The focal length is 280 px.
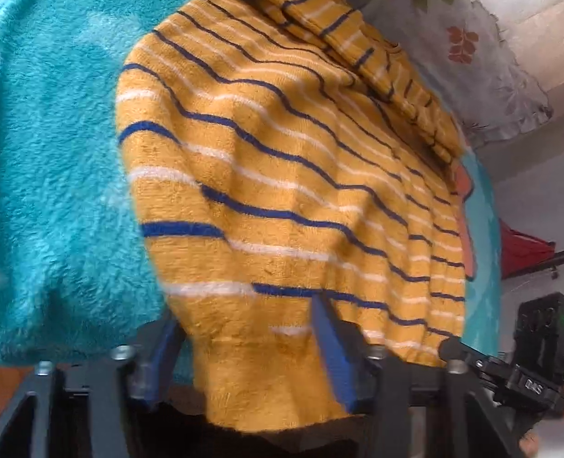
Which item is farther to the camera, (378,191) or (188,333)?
(378,191)

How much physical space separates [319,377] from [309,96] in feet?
0.598

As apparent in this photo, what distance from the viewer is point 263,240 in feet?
0.453

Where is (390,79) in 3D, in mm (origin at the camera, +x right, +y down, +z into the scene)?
(120, -157, 252)

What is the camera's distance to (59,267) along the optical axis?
0.282 ft

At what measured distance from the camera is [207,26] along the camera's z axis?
160 millimetres

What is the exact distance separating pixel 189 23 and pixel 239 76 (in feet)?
0.190

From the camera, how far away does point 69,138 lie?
0.098 meters

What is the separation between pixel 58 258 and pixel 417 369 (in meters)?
0.137

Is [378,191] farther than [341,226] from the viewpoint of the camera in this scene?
Yes

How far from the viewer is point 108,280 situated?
0.322ft

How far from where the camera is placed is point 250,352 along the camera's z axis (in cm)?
9.5

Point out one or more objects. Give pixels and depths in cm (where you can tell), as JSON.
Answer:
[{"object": "sweater", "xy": [290, 174], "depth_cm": 15.9}, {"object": "fuzzy teal blanket", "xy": [3, 124]}]

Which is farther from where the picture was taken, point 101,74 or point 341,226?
point 341,226

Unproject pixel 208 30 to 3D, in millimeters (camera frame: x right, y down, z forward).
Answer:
(-48, -143, 158)

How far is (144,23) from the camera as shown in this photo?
0.430 feet

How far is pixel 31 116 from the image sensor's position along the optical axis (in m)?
0.086

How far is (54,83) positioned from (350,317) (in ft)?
0.698
